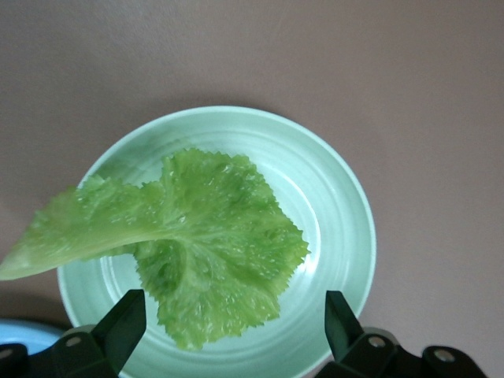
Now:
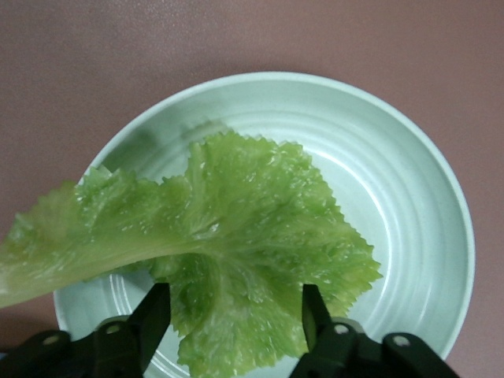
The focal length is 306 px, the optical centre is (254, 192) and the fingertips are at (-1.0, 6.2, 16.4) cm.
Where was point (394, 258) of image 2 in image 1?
[318, 238]
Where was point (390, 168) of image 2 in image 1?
[316, 175]
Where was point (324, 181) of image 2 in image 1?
[266, 183]
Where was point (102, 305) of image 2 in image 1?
[95, 280]
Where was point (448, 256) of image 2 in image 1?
[358, 238]
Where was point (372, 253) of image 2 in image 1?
[301, 235]
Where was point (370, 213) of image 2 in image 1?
[302, 206]
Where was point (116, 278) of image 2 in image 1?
[106, 260]
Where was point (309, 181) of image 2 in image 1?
[255, 184]
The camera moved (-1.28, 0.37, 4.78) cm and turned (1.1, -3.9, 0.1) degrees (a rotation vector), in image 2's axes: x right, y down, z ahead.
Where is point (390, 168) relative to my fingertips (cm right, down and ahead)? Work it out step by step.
Match in image 1: (316, 175)
Lens distortion: small
Without the rotation = (316, 175) rotated by (-1.1, 3.9, -0.1) degrees = (338, 181)
Disparity in x = 338 - 390 = -52 px
Pixels from centre = 338 - 254 = 84 px
Depth = (focal length * move right - pixels from centre * move ahead) / disparity = (306 * (-1.28) - 84 * 4.78) / (-52) = (-391.68 - 401.52) / (-52) = -793.2 / (-52) = 15.3 cm
Right of the camera = (x - centre x) * depth / focal length = (390 - 254) * 15.3 / 306 = 6.8 cm
Down from the camera = (y - centre y) * depth / focal length = (168 - 192) * 15.3 / 306 = -1.2 cm
Offset = (right, down, depth) - fingertips = (6.8, -1.2, 15.3) - (-1.0, 6.2, 16.4) = (7.8, -7.4, -1.1) cm
If I closed now, would that point be between the fingertips? no
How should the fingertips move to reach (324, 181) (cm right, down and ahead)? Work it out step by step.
Match in image 1: (266, 183)
Lens distortion: small
Without the rotation = (266, 183) rotated by (-1.1, 3.9, -0.1) degrees = (287, 189)
Disparity in x = 287 - 324 = -37 px
Pixels from centre = 287 - 254 = 33 px
Depth = (focal length * move right - pixels from centre * move ahead) / disparity = (306 * (-1.28) - 33 * 4.78) / (-37) = (-391.68 - 157.74) / (-37) = -549.42 / (-37) = 14.8 cm
Right of the camera = (x - centre x) * depth / focal length = (324 - 254) * 14.8 / 306 = 3.4 cm
Down from the camera = (y - centre y) * depth / focal length = (181 - 192) * 14.8 / 306 = -0.5 cm
Offset = (right, down, depth) - fingertips = (3.4, -0.5, 14.8) - (-1.0, 6.2, 16.4) = (4.4, -6.7, -1.6) cm
If I closed now, would that point be between the fingertips? no
